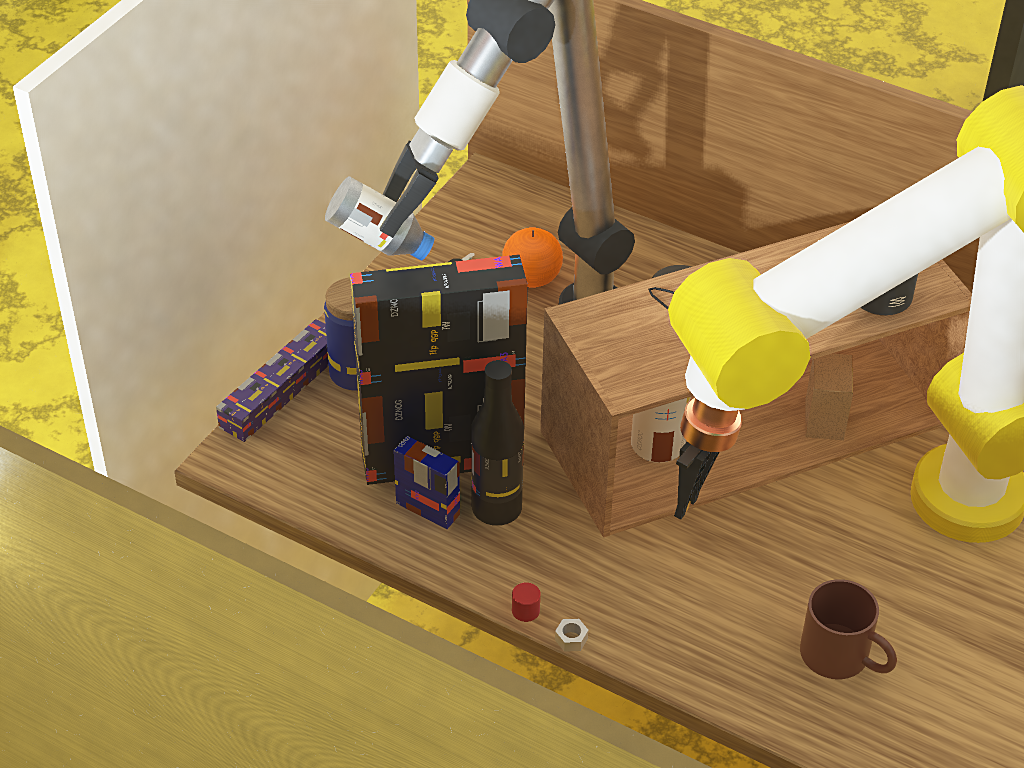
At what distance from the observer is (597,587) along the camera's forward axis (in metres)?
2.227

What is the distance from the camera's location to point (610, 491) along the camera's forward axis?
222.3 centimetres

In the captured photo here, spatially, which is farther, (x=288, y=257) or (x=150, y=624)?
(x=288, y=257)

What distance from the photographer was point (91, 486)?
5.499 feet

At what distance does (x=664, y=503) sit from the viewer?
2.306m

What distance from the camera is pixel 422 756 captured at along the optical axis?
1.668 m

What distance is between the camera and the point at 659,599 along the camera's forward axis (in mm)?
2216

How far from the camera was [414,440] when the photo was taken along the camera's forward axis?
225.4 centimetres

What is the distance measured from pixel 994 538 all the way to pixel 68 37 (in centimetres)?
287.2

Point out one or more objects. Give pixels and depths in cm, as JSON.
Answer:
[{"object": "nut", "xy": [574, 628], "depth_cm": 217.7}]

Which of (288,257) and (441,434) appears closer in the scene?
(441,434)

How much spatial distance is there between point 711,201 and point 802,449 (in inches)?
16.01

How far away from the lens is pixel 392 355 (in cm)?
218.3

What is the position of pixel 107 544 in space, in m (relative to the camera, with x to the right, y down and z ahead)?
(-0.358, 0.142, 1.719)

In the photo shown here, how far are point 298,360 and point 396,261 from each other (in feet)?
0.844

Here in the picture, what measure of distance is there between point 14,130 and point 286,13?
201.0 cm

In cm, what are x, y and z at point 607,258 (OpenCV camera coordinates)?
(11.9, -15.6, 241.3)

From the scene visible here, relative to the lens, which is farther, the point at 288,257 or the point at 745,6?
the point at 745,6
